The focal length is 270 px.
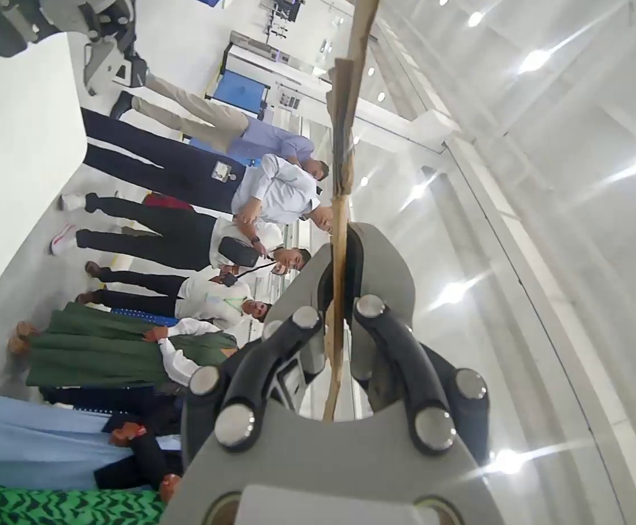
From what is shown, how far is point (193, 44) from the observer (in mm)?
3404

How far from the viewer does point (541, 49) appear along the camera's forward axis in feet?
9.07

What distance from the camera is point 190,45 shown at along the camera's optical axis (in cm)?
330.4

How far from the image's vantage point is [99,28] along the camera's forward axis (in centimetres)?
22.8

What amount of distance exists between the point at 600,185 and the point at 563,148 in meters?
0.61

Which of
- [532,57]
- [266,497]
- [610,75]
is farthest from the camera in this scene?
[532,57]

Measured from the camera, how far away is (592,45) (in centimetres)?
231.1

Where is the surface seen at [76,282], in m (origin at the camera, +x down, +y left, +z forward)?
(0.167, 1.990, 2.256)

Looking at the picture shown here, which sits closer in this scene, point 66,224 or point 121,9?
point 121,9

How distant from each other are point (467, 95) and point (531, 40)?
109.3 cm

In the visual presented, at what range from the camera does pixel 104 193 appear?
232.5cm

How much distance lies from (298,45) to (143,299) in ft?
20.56

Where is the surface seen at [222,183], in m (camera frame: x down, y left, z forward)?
(-0.479, 0.552, 1.621)

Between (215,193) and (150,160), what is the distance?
15.85 inches

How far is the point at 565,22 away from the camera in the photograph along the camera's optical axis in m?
2.46

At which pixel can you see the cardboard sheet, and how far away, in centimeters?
[338,272], 10.6 centimeters

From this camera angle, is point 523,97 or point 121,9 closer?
point 121,9

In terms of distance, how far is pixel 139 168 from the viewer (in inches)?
60.52
